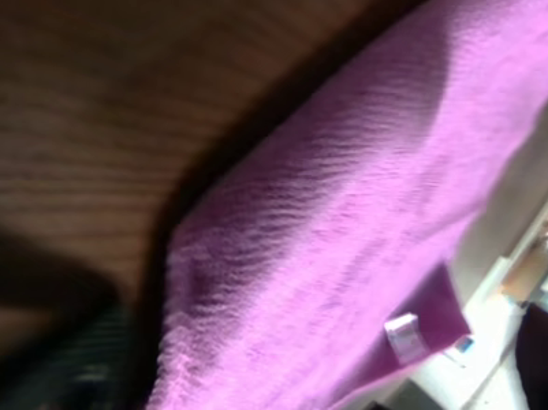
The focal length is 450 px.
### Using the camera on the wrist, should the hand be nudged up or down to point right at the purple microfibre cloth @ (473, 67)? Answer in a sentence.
Shift up, then it points at the purple microfibre cloth.

